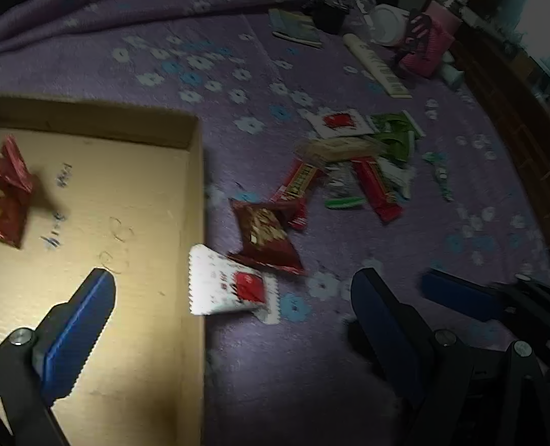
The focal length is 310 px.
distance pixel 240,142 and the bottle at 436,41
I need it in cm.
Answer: 43.7 cm
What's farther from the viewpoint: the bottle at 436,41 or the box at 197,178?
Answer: The bottle
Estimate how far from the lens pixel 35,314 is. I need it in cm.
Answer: 14.0 cm
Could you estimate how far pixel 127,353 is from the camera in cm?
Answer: 15.5 cm
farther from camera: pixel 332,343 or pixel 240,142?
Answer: Pixel 240,142
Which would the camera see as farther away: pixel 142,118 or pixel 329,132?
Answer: Pixel 329,132
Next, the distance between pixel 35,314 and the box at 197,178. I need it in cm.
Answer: 13.6 cm
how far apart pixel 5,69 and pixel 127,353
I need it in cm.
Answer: 31.2 cm
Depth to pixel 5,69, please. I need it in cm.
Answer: 20.8 cm
